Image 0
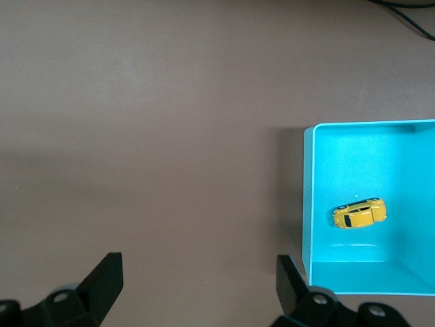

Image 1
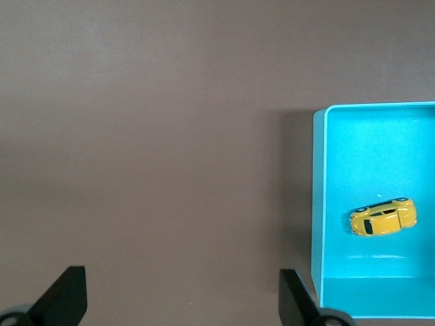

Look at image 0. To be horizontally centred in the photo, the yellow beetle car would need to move left.
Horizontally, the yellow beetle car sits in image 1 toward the right.
